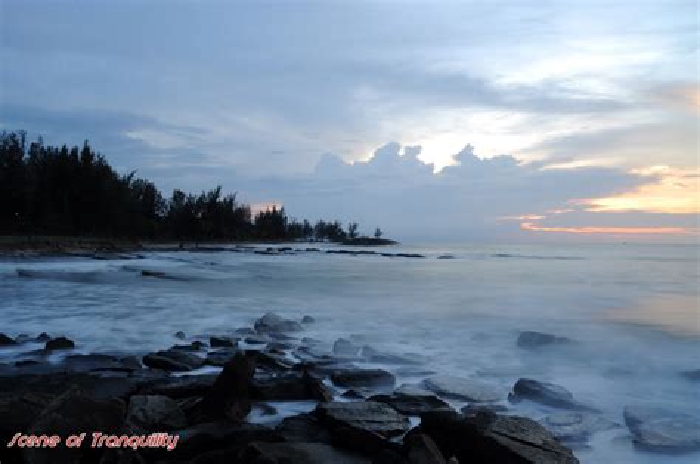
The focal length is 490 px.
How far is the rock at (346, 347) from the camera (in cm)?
658.6
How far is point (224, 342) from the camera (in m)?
6.63
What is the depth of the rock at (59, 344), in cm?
612.9
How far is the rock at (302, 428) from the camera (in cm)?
333.6
